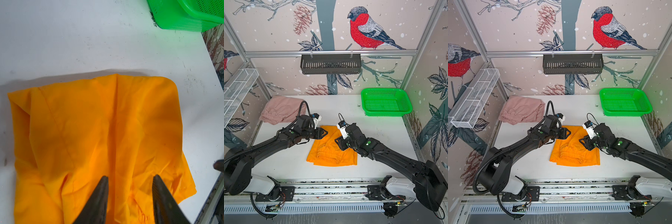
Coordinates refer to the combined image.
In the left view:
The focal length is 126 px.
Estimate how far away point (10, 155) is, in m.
0.15
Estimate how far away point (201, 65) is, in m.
0.47
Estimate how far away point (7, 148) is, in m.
0.15
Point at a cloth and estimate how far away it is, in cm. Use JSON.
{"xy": [97, 126], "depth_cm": 16.7}
